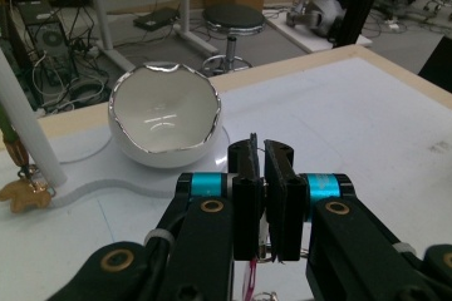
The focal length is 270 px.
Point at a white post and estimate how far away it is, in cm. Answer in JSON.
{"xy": [13, 107], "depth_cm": 23.5}
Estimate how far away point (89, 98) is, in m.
1.459
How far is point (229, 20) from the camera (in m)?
1.276
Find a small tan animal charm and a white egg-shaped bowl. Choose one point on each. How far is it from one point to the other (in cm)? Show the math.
Small tan animal charm: at (23, 196), depth ≈ 29.2 cm
White egg-shaped bowl: at (163, 119), depth ≈ 37.8 cm
Gap in the image plane ≈ 16.0 cm
Depth gap = 37.8 - 29.2 = 8.6 cm
Total distance = √(gap in the image plane² + depth gap²) = √(16.0² + 8.6²) = 18.2 cm
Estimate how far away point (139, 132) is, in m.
0.361
